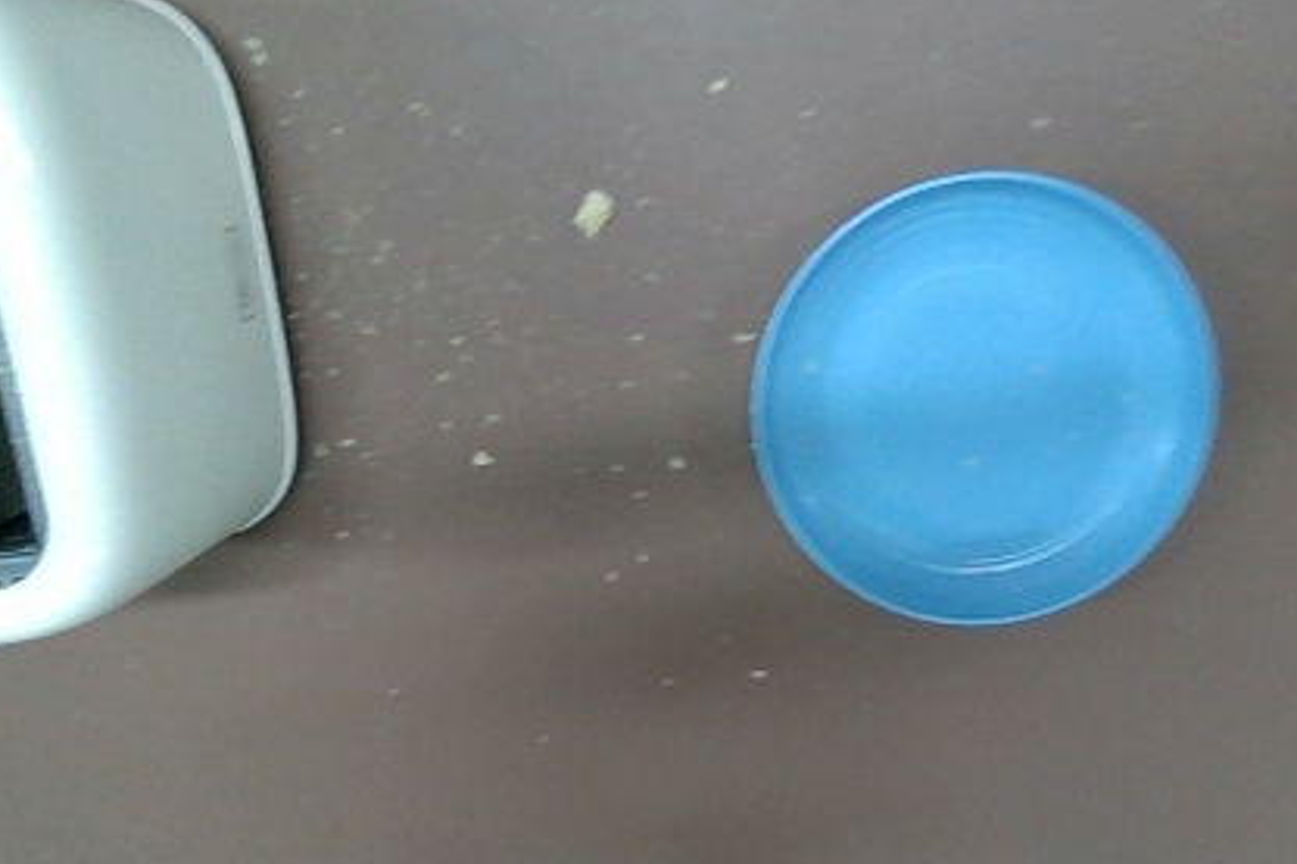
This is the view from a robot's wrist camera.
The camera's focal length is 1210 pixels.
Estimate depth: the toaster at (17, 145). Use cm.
36.4 cm
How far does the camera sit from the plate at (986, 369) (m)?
0.533 m
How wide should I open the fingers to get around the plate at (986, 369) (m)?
0.200 m
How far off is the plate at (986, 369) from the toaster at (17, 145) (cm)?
37.1 cm
